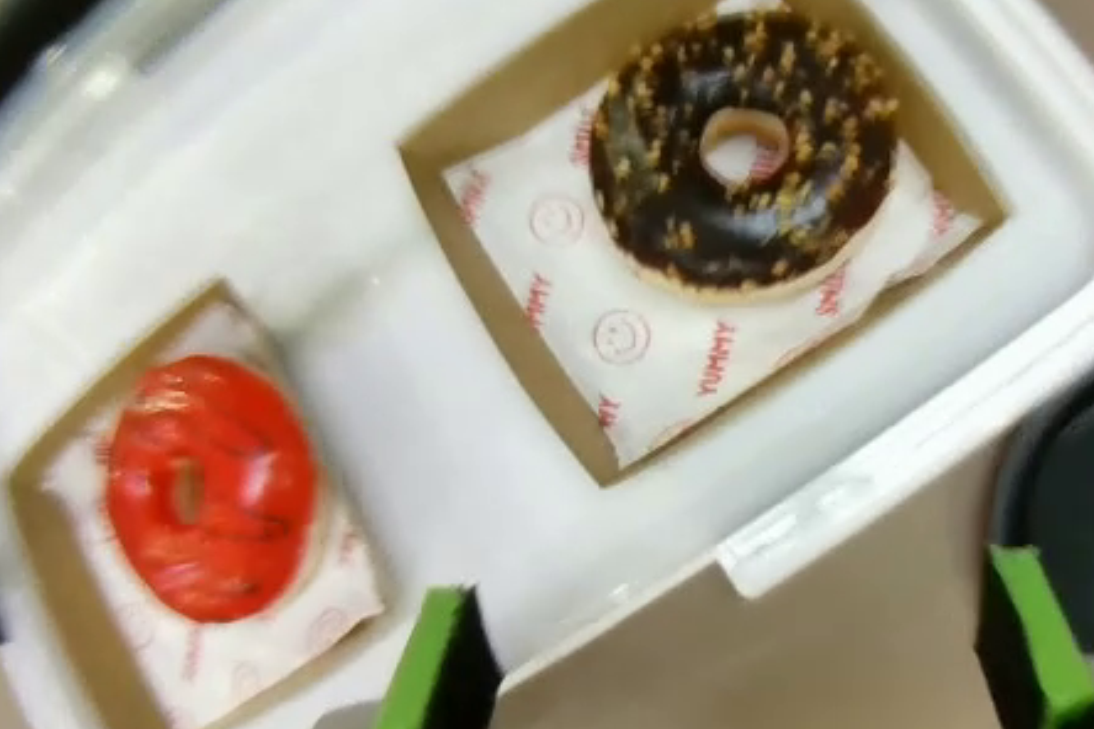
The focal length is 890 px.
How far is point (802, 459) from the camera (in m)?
0.266
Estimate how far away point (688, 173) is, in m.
0.252
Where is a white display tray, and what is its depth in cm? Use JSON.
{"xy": [230, 158], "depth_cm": 32.0}
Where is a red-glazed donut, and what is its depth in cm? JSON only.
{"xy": [210, 454], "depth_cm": 26.3}
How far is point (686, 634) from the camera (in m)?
0.270
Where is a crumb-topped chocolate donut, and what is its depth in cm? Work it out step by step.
Position in the image: (784, 80)
Opposite edges: (590, 152), (895, 152)
Size in pixels = 895 - 590 = 305 px
True size ~ 9.0 cm
Depth = focal length * true size / size in pixels = 890 * 9.0 / 305 = 26.3 cm
